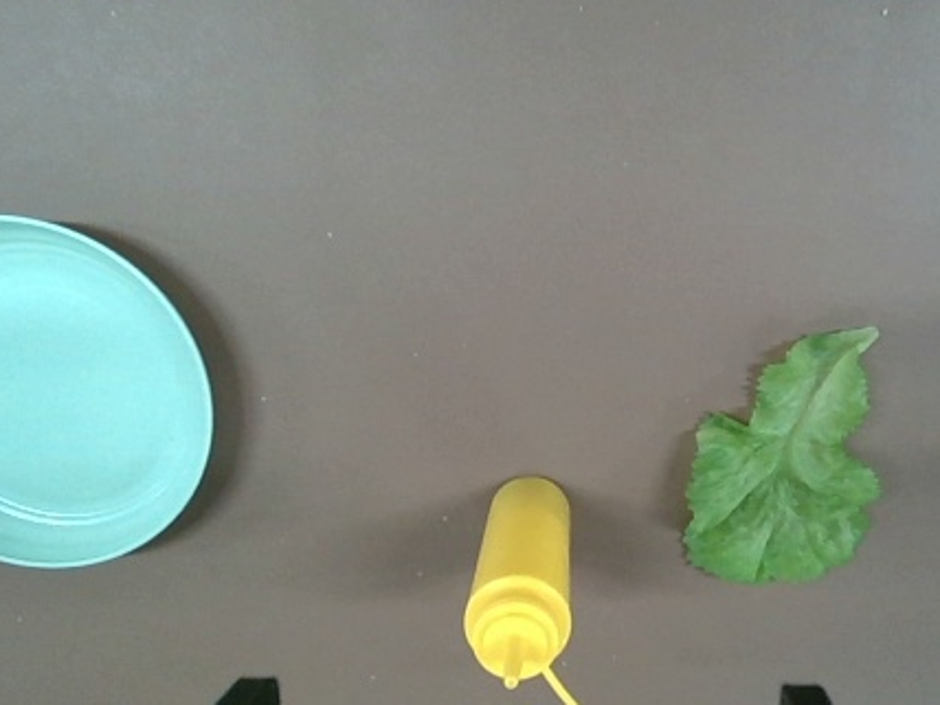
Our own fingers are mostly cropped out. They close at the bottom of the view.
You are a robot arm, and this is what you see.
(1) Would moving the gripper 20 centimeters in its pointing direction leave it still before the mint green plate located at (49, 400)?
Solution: Yes.
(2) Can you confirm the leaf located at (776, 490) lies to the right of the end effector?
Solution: Yes.
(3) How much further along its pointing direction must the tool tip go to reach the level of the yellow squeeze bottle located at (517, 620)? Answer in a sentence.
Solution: The forward distance from the fingertips along the gripper's pointing direction to the yellow squeeze bottle located at (517, 620) is 196 millimeters.
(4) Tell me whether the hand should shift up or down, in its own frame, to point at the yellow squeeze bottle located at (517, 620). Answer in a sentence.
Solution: For pointing at the yellow squeeze bottle located at (517, 620), the required vertical shift in the end effector's frame is down.
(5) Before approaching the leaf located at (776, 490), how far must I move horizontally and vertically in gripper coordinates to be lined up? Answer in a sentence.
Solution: To line the gripper up with the leaf located at (776, 490) in its own frame, it should move 121 millimeters to the right and 36 millimeters down.
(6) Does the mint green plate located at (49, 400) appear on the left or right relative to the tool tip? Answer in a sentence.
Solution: For alignment with the mint green plate located at (49, 400), the direction of travel is left.
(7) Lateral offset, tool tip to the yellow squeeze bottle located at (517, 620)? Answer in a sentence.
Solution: The side offset from the fingertips to the yellow squeeze bottle located at (517, 620) works out to 20 millimeters to the left.
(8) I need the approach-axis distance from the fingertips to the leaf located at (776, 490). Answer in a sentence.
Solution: Depth-wise, along the approach, the leaf located at (776, 490) lies in front of the fingers by 333 millimeters.
